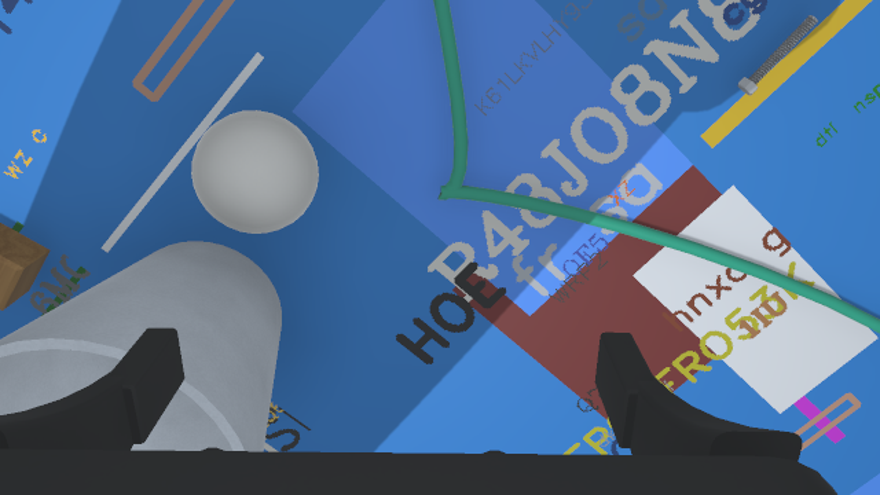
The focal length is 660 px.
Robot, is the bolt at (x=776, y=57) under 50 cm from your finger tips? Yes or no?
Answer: yes
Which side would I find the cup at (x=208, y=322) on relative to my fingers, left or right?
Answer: left
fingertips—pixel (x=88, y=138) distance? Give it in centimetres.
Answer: 17.6 cm
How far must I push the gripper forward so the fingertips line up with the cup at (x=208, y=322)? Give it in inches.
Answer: 2.3 in
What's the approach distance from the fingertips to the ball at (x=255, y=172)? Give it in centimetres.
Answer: 8.6 cm
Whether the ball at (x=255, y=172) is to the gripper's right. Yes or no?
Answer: no
